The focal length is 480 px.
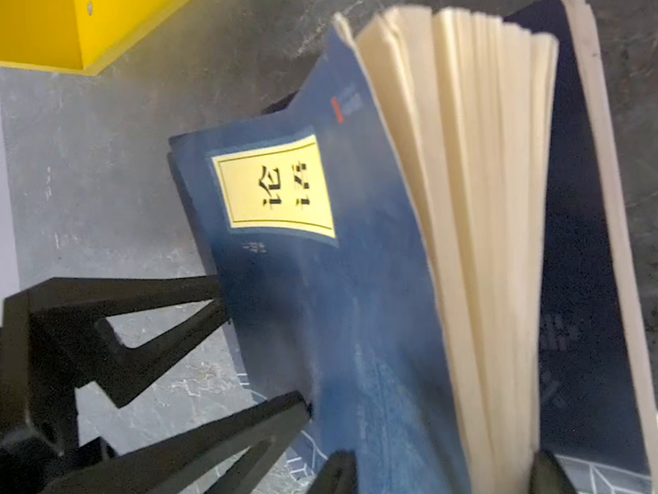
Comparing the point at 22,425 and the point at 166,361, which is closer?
the point at 22,425

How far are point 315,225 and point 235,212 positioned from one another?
0.070 meters

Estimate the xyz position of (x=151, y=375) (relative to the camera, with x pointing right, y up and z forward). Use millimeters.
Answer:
(-79, -56, 257)

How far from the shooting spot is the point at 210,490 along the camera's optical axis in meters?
0.198

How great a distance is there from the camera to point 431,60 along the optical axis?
0.271ft

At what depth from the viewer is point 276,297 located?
19.1cm

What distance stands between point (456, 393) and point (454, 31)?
0.061 m

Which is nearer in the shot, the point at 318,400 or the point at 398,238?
the point at 398,238

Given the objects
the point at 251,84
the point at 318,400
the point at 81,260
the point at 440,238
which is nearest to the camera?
the point at 440,238

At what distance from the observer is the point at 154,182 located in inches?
15.38

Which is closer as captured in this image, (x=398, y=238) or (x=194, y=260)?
(x=398, y=238)

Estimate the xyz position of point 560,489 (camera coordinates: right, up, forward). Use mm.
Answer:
(39, -38, 76)

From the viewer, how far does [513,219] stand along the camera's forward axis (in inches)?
3.37

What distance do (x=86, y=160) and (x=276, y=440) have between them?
14.93 inches

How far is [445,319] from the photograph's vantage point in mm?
86

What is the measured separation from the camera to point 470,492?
86 millimetres

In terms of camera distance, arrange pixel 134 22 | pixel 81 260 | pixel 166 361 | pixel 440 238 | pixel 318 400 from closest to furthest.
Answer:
pixel 440 238 → pixel 318 400 → pixel 166 361 → pixel 134 22 → pixel 81 260

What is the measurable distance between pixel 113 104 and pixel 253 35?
0.655 feet

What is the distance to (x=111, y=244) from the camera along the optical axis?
0.468m

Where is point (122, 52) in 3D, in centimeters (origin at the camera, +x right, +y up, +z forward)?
(-15.1, 14.1, 40.1)

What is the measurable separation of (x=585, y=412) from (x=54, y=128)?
56.0 centimetres

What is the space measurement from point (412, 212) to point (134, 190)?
371 millimetres

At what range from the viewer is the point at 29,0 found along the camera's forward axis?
1.340 feet
